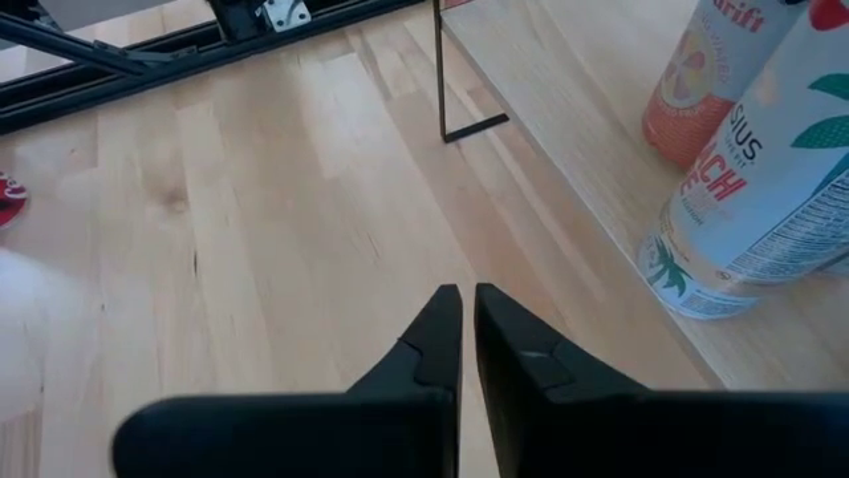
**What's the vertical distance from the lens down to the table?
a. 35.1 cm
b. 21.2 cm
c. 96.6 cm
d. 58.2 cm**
a.

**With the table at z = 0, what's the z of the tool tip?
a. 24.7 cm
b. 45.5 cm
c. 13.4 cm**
a.

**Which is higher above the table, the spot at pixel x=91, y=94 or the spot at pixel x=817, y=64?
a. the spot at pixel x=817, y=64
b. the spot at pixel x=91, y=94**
a.

